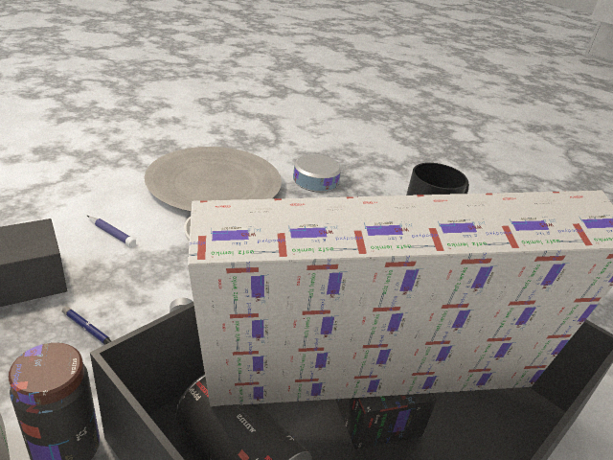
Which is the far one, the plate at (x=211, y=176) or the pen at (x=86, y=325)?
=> The plate.
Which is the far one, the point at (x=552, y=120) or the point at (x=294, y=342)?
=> The point at (x=552, y=120).
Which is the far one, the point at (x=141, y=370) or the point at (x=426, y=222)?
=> The point at (x=141, y=370).
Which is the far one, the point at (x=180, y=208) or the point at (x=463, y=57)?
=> The point at (x=463, y=57).
